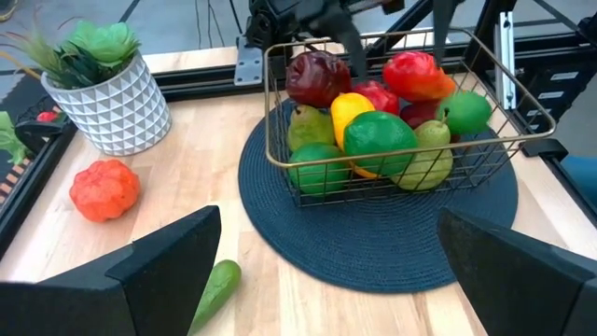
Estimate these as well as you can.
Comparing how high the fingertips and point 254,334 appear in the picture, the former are higher.
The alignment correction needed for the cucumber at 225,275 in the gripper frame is 8.9cm to the left and 15.2cm down.
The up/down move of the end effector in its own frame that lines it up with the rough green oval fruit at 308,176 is 6.4cm down.
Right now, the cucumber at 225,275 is 23.6cm from the gripper tips.
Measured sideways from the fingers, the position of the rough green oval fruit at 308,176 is 0.3cm to the left.
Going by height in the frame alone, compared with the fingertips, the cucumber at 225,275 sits lower.
